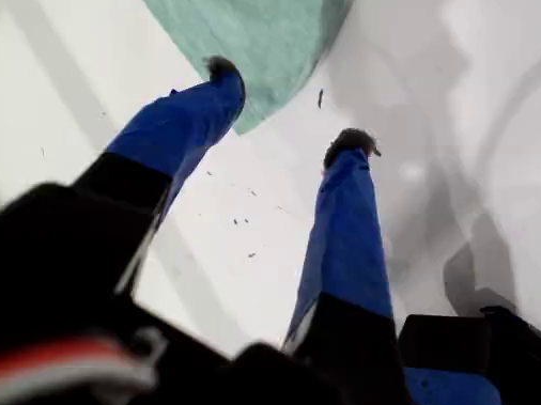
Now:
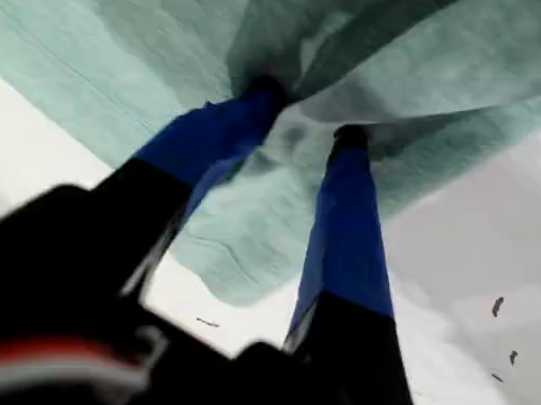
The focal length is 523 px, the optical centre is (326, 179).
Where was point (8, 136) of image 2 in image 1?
out of view
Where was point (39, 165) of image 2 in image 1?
out of view
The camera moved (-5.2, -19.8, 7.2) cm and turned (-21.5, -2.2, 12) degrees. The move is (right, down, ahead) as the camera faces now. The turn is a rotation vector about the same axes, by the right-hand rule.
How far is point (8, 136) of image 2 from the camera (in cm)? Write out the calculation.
In image 1: out of view, so can't triangulate
Depth ~ 19.9 cm
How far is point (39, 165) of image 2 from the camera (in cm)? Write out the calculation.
In image 1: out of view, so can't triangulate
Depth ~ 20.6 cm
